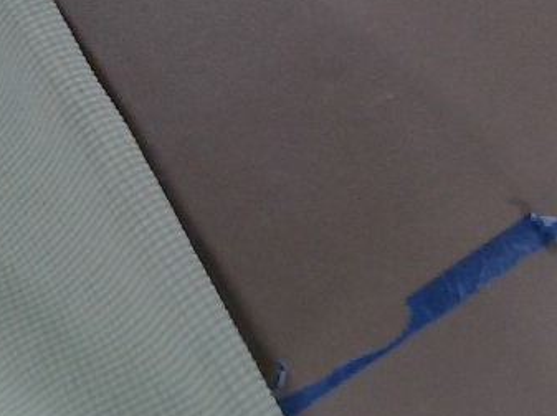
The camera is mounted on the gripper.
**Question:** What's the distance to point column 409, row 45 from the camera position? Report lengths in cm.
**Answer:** 22.3

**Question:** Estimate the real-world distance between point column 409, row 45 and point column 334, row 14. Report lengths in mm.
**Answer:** 24

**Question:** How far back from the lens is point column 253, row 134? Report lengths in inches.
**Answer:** 9.0

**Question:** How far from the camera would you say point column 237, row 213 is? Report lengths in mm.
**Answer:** 231

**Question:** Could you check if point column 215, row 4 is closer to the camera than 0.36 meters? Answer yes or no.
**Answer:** Yes.

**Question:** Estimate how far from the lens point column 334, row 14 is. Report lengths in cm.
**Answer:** 22.4

